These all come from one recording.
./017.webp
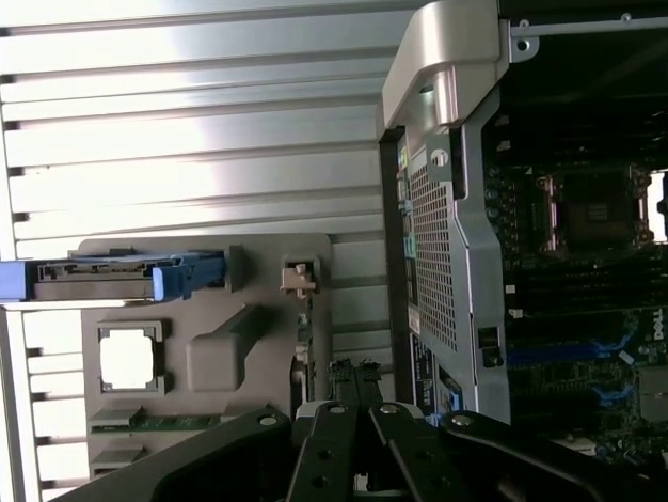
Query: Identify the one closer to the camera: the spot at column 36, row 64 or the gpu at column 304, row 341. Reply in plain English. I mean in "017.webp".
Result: The gpu at column 304, row 341 is the nearer one.
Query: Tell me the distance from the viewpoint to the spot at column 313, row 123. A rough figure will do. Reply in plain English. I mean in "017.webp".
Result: Roughly 365 millimetres from the viewpoint.
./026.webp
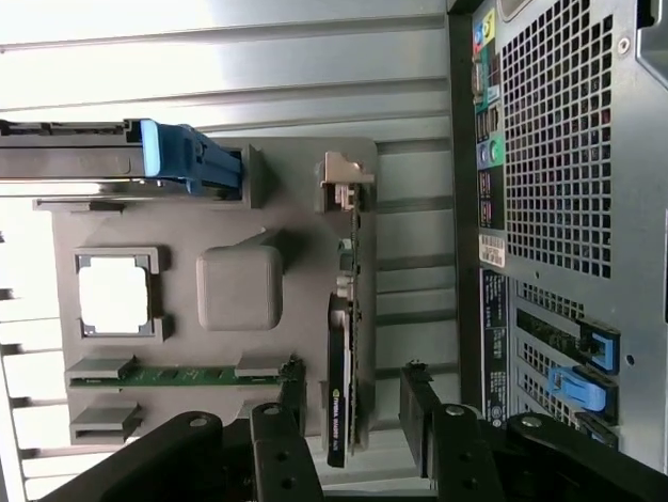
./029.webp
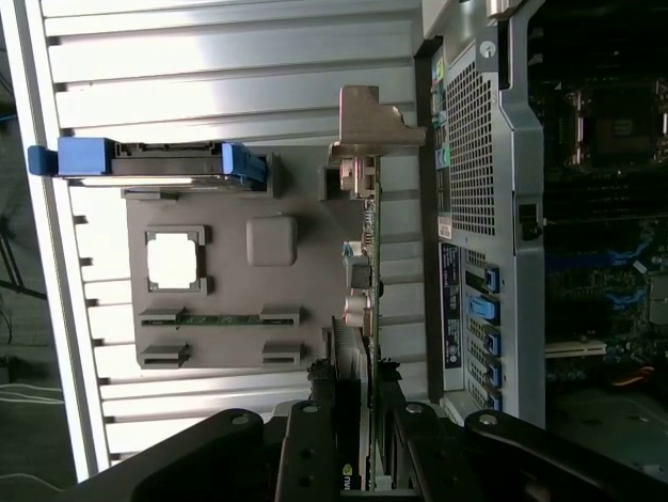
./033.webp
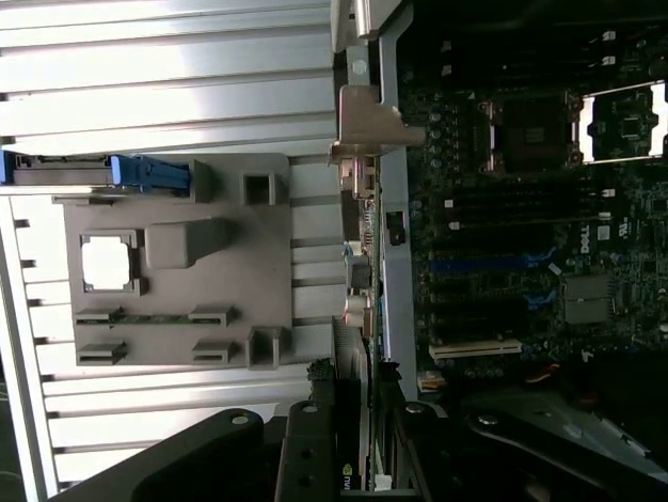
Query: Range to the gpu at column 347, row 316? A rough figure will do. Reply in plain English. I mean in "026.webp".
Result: It's roughly 221 millimetres from the lens.
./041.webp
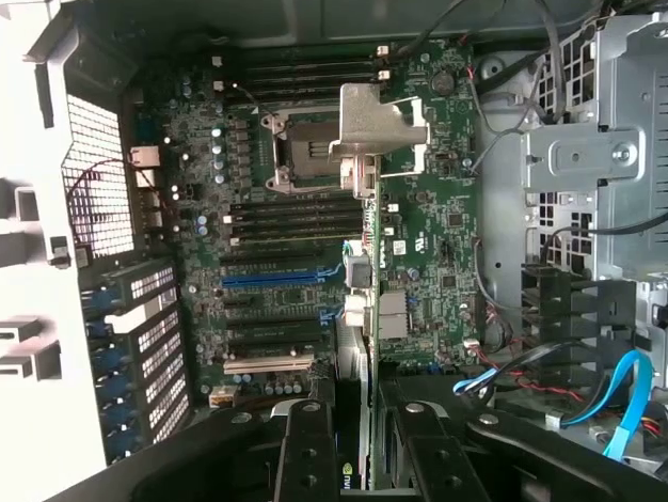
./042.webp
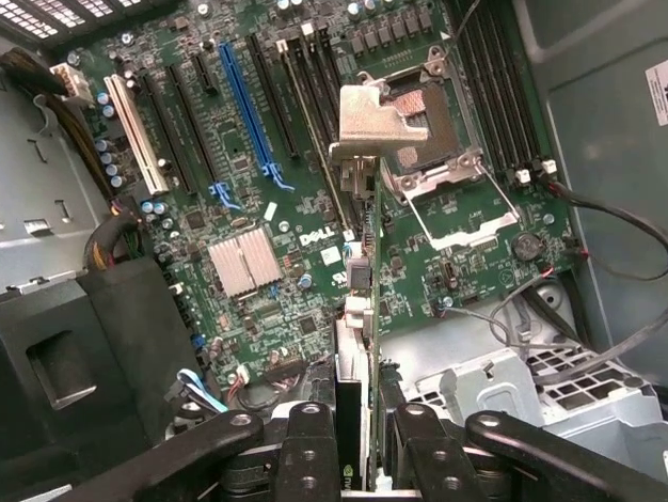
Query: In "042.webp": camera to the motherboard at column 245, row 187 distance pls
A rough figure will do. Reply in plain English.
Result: 316 millimetres or so.
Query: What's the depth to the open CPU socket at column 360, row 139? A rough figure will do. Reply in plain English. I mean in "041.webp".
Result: The camera is 120 millimetres from the open CPU socket at column 360, row 139.
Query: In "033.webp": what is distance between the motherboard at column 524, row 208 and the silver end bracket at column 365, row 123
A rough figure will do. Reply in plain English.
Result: Best guess: 318 millimetres.
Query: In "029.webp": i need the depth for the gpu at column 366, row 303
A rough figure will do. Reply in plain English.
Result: Around 151 millimetres.
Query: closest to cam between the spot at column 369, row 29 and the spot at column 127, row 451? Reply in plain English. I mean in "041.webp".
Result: The spot at column 127, row 451 is closest.
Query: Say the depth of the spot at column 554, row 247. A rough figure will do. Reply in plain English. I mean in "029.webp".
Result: It's about 379 millimetres away.
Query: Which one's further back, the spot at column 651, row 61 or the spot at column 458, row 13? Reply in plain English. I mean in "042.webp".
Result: The spot at column 458, row 13 is further.
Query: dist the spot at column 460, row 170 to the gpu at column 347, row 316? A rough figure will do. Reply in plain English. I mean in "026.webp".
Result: They're about 124 millimetres apart.
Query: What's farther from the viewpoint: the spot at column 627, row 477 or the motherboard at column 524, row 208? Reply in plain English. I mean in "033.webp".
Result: The motherboard at column 524, row 208, I'd say.
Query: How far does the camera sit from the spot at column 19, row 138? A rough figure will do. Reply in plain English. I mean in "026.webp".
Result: Around 130 millimetres.
